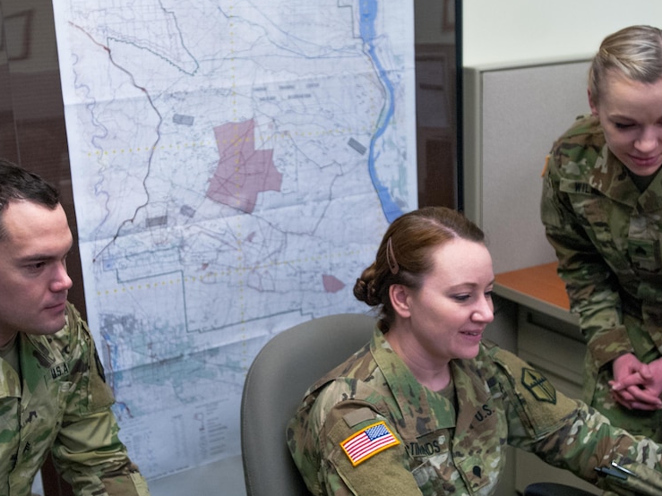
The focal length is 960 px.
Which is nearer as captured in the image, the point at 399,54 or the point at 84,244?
the point at 84,244

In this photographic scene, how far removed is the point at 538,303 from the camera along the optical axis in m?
2.53

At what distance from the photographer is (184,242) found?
2.23m

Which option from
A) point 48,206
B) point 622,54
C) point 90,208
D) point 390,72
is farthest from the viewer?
point 390,72

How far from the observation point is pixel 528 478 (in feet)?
9.32

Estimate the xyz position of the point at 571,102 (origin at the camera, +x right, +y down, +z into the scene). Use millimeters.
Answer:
(690, -418, 2798)

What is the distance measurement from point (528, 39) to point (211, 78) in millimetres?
1056

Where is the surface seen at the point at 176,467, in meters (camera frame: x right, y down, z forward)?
(-0.38, 0.54, 2.34)

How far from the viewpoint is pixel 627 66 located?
1.74 metres

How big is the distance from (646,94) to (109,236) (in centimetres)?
115

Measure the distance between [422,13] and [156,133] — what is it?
0.80 metres

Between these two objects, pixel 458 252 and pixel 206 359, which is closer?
pixel 458 252

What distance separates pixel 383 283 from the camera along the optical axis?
1.63 metres

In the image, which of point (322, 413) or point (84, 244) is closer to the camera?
point (322, 413)

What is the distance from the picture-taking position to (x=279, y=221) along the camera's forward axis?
7.76 feet

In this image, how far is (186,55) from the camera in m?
2.16

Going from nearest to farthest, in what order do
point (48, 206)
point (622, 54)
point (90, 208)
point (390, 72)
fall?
1. point (48, 206)
2. point (622, 54)
3. point (90, 208)
4. point (390, 72)

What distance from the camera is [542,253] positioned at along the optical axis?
2886mm

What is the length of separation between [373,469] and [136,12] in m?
1.18

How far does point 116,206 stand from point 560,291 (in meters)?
1.21

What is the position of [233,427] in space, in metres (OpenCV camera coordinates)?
(-0.25, 0.45, 2.41)

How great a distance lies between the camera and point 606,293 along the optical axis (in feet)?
6.96

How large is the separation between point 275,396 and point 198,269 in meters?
0.72
